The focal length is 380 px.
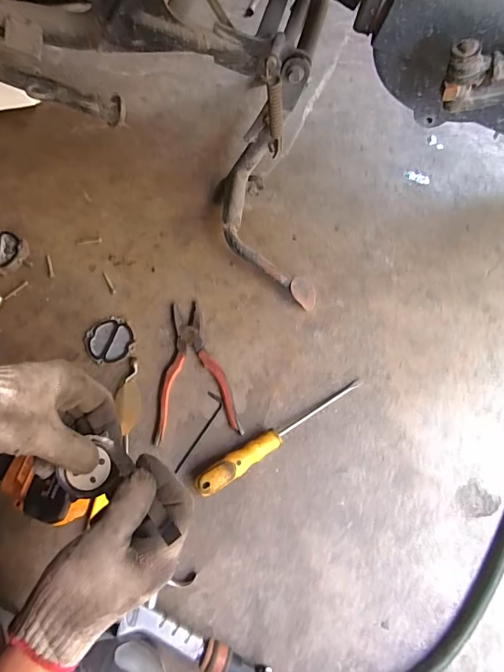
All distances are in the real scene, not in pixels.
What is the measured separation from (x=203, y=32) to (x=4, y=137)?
43.9 cm

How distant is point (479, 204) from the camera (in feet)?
2.127

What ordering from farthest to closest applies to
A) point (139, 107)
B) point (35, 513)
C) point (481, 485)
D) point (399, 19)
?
point (139, 107)
point (481, 485)
point (35, 513)
point (399, 19)

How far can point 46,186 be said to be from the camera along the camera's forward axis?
604 mm

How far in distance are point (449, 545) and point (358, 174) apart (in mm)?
549

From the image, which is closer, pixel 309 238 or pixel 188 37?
pixel 188 37

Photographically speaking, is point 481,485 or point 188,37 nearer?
point 188,37

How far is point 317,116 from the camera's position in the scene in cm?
68.9

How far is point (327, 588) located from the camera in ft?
1.455

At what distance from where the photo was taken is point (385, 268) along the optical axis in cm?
58.6

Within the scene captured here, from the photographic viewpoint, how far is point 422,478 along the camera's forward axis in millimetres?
493

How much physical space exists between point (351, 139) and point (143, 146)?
0.363 meters

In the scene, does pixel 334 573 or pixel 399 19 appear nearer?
pixel 399 19

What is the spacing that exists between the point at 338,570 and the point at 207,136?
673mm

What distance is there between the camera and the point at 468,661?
1.434ft

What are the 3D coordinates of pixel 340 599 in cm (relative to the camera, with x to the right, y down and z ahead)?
(9.7, 29.1, 44.3)

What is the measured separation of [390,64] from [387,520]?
0.478 metres

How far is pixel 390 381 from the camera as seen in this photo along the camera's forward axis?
20.82 inches

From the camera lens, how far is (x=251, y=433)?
49.4 cm

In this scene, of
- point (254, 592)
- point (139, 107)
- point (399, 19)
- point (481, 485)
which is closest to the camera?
point (399, 19)

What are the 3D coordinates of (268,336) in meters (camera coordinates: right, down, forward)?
(0.022, -0.001, 0.532)

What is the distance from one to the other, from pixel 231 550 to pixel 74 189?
0.573 metres

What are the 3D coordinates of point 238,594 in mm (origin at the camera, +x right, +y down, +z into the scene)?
(-16, 284, 437)
